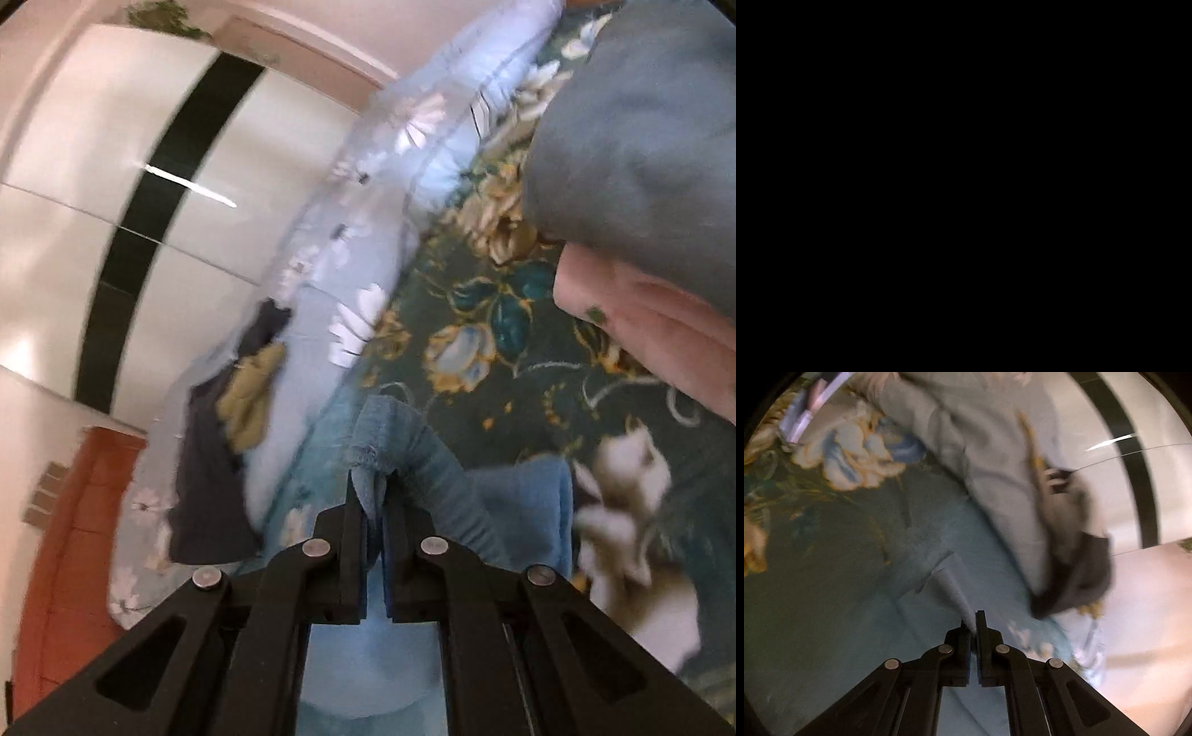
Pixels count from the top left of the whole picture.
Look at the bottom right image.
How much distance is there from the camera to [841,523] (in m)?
0.130

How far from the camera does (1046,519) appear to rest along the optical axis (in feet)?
0.763

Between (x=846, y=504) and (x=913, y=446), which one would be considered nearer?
(x=846, y=504)

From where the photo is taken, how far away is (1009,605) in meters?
0.279

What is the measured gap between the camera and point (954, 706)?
0.175 meters

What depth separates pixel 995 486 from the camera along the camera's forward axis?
0.665ft

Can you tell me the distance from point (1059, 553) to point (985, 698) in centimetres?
25.4

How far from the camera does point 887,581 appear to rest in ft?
0.515

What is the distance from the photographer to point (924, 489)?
0.201m

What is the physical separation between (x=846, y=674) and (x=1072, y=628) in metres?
0.489

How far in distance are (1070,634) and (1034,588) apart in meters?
0.240

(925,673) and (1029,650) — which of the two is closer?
(925,673)

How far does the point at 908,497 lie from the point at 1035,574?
8.81 inches

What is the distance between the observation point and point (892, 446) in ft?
0.570

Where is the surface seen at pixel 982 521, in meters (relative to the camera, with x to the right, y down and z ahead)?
(0.018, -0.073, 0.262)

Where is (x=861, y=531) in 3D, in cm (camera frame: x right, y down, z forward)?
(-10.9, -3.8, 14.5)

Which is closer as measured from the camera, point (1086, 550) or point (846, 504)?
point (846, 504)
